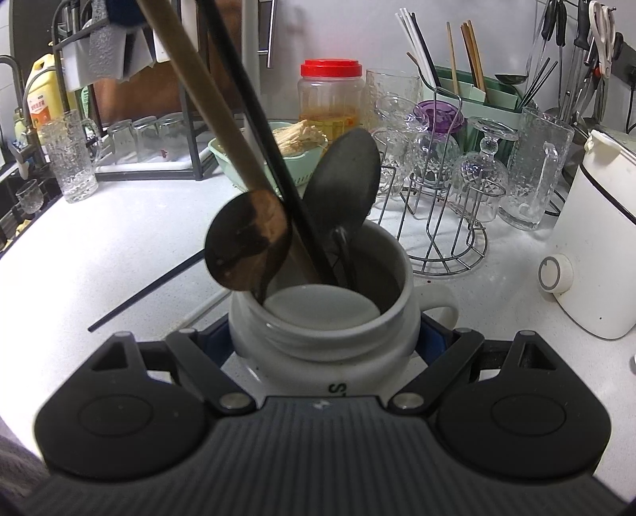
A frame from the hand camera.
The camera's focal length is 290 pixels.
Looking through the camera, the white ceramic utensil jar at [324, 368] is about 8.4 cm away.
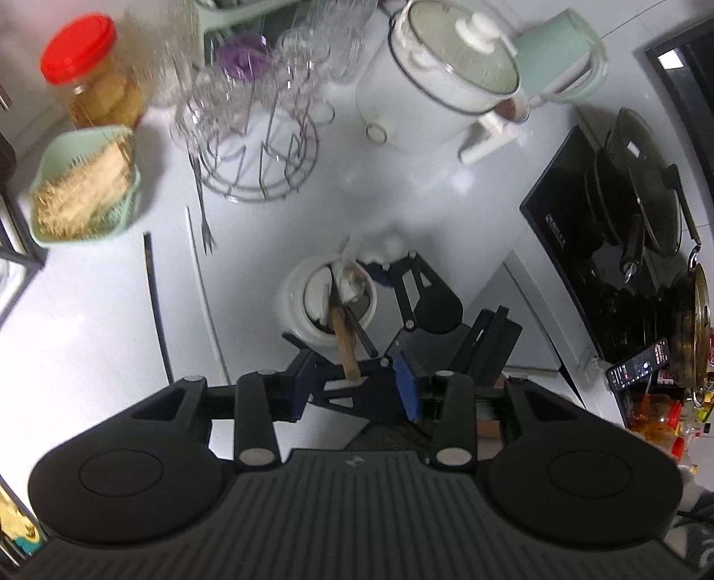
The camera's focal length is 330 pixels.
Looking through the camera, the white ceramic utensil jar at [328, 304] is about 26.8 cm away.
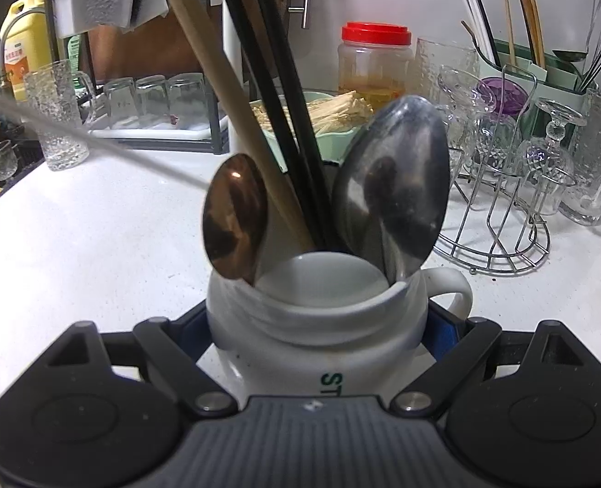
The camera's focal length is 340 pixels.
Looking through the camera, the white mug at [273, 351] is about 8.6 cm away.
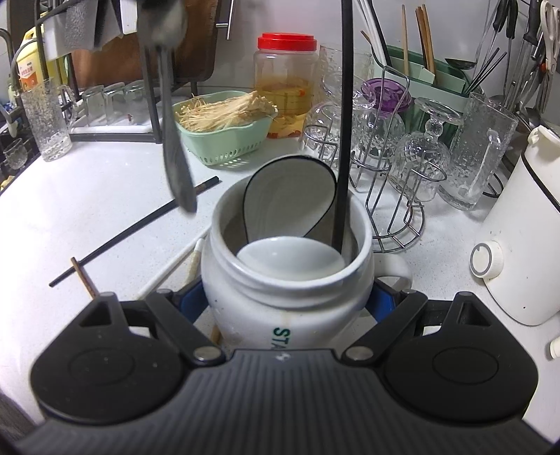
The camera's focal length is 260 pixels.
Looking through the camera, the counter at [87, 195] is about 28.4 cm away.
